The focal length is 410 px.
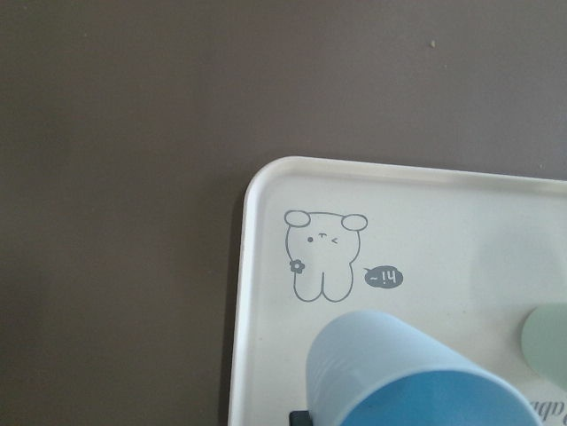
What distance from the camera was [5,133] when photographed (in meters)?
0.260

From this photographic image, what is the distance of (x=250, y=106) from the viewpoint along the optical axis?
28.7cm

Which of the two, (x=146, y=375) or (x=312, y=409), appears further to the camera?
(x=146, y=375)

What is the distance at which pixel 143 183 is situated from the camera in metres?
0.272

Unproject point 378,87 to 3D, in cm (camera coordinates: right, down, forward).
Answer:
(7.0, -9.4, 30.3)

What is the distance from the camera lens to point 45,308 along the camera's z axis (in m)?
0.258

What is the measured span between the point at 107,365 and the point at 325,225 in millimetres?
169

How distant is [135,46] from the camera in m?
0.277

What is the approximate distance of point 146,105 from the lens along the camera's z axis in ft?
0.903

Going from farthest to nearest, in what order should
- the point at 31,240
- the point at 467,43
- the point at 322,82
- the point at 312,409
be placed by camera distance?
the point at 467,43, the point at 322,82, the point at 31,240, the point at 312,409

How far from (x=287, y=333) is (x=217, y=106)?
0.162 metres

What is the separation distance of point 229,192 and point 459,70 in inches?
7.80

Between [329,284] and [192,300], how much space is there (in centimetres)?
9.3

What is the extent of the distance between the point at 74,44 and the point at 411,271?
0.277 m

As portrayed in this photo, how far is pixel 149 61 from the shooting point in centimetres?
27.7

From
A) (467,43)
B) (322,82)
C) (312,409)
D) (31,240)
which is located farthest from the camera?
(467,43)

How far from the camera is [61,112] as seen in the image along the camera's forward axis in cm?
26.6

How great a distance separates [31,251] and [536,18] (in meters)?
0.410

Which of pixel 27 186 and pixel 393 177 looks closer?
pixel 27 186

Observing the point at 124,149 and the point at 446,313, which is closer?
the point at 124,149

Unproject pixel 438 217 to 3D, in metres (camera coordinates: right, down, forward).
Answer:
(0.114, 0.002, 0.303)

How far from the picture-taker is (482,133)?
31.4cm

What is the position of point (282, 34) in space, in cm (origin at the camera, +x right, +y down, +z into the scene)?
(-0.1, -12.9, 29.4)
